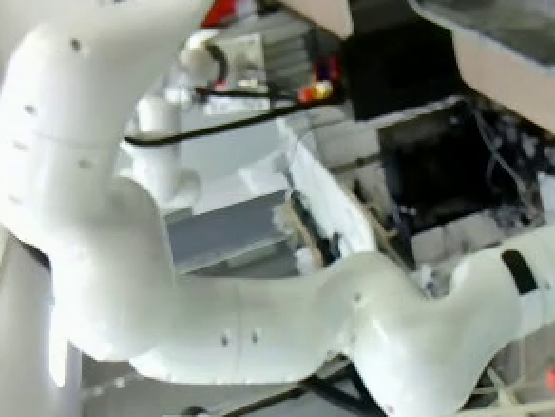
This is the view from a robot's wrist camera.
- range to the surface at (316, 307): 736 millimeters
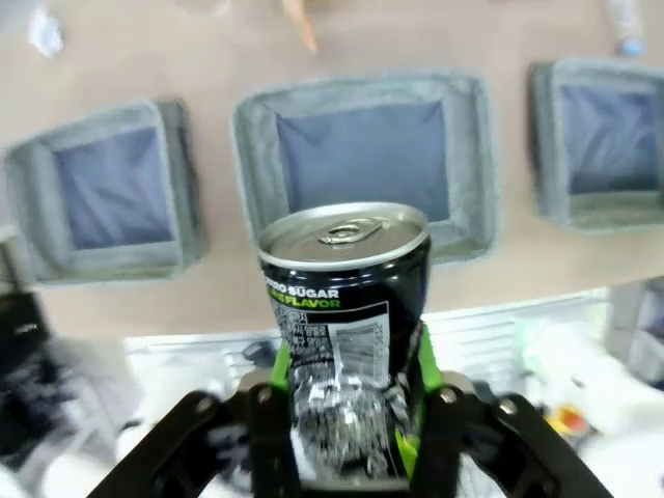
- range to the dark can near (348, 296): 95 millimeters
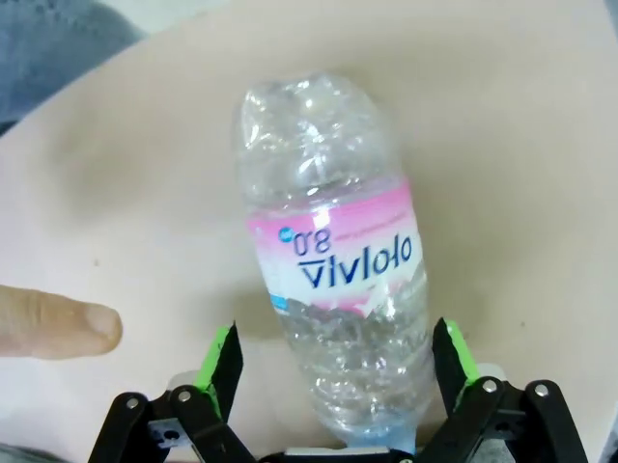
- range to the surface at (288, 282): 109 millimeters
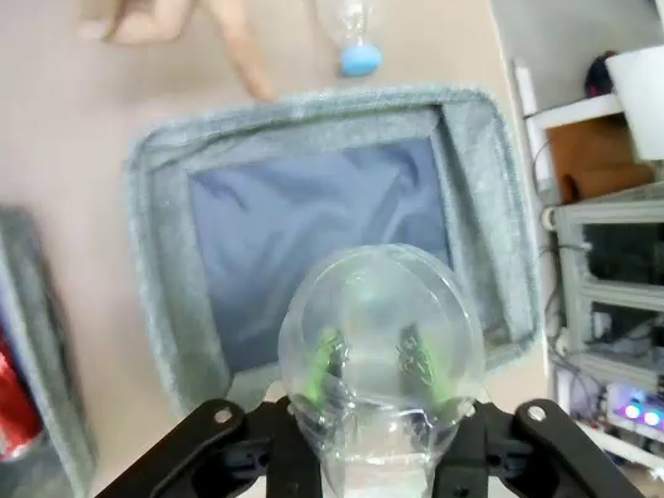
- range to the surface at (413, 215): 383 millimeters
